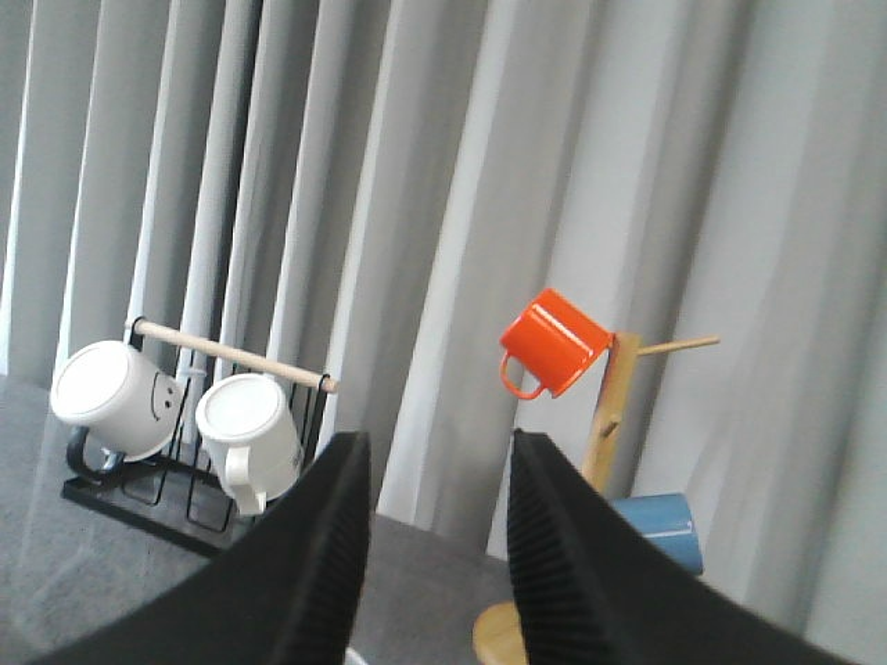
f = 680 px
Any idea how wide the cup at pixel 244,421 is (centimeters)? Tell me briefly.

About 7.4cm across.

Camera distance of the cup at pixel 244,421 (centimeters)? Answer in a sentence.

The depth is 59.1cm.

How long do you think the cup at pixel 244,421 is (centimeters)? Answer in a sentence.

I'd put the cup at pixel 244,421 at 11.4cm.

